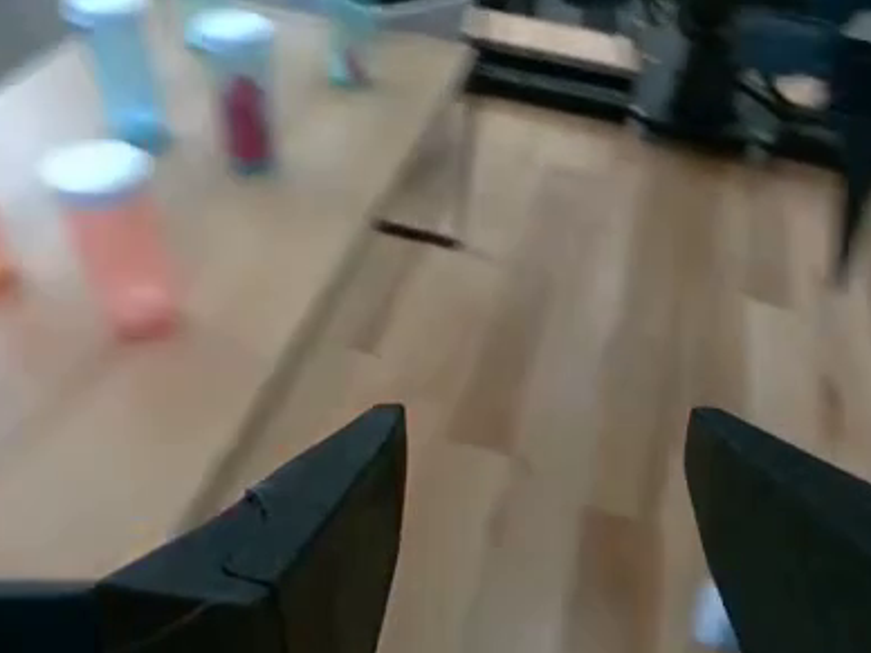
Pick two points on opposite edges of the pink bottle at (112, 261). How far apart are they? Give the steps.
Physical size ≈ 6.3 cm
Endpoints: (92, 143), (126, 337)
Size in the image = √((126 − 92)² + (337 − 143)²) = 197 px
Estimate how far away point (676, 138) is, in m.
0.64
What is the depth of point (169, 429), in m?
0.21
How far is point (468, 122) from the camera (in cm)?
63.0
